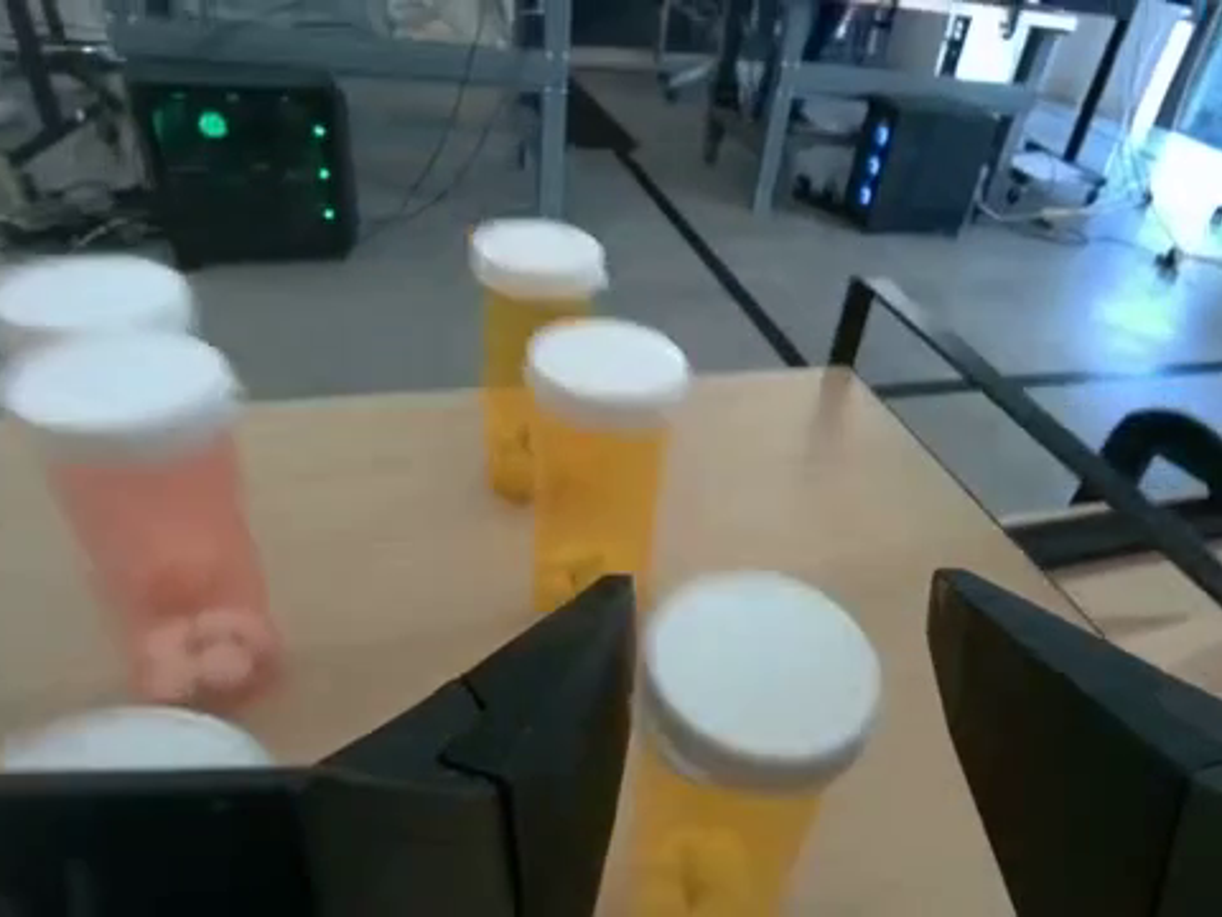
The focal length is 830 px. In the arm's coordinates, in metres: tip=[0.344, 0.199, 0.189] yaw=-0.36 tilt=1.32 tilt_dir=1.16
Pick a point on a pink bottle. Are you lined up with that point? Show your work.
Pink bottle: at (141, 513)
Going straight down, the gripper lands at: (706, 830)
Offset right in the picture ≈ -0.090 m
Offset up in the picture ≈ 0.011 m
Picture right, in the arm's axes = (cos(yaw), sin(yaw)) = (cos(-0.36), sin(-0.36)) = (0.936, -0.352)
Picture up, in the arm's axes = (-sin(yaw), cos(yaw)) = (0.352, 0.936)
Move = offset right * picture right + offset up * picture up = -0.090 * (0.936, -0.352) + 0.011 * (0.352, 0.936) = (-0.080, 0.042) m
Goal = tip + move = (0.344, 0.199) + (-0.080, 0.042) = (0.264, 0.241) m
Distance to move = sqrt((-0.080)^2 + 0.042^2) = 0.090 m
Lined up (within 0.02 m)? 0.090 >= 0.02, so no
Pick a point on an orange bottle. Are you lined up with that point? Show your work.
Orange bottle: at (754, 686)
Going straight down, the gripper lands at: (706, 830)
Offset right in the picture ≈ -0.006 m (as if seen from straight overhead; perspective puts the point's pixel right of the landing spot)
Offset up in the picture ≈ -0.020 m (as if seen from straight overhead; perspective puts the point's pixel above the landing spot)
Picture right, in the arm's axes = (cos(yaw), sin(yaw)) = (cos(-0.36), sin(-0.36)) = (0.936, -0.352)
Picture up, in the arm's axes = (-sin(yaw), cos(yaw)) = (0.352, 0.936)
Move = offset right * picture right + offset up * picture up = -0.006 * (0.936, -0.352) + (-0.020) * (0.352, 0.936) = (-0.013, -0.017) m
Goal = tip + move = (0.344, 0.199) + (-0.013, -0.017) = (0.331, 0.182) m
Distance to move = sqrt((-0.013)^2 + (-0.017)^2) = 0.021 m
Lined up (within 0.02 m)? 0.021 >= 0.02, so no
